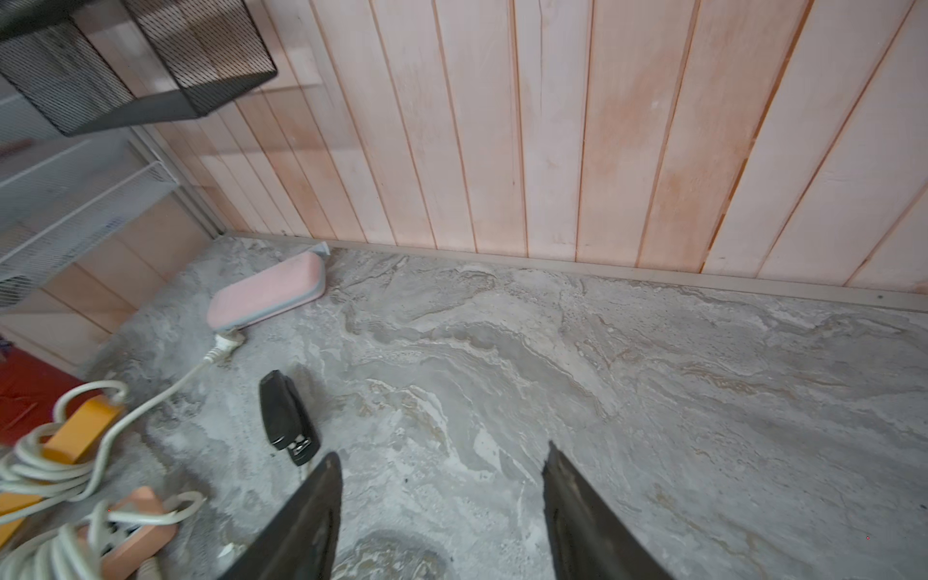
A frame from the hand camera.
**Please estimate the real-world length of the pink pencil case, taking its longest visible dimension.**
~0.177m

**Which is the more distant of the black stapler and the pink pencil case?**
The pink pencil case

**Measure the pink pencil case at (288,284) to the black stapler at (291,433), straight line.**
~0.222m

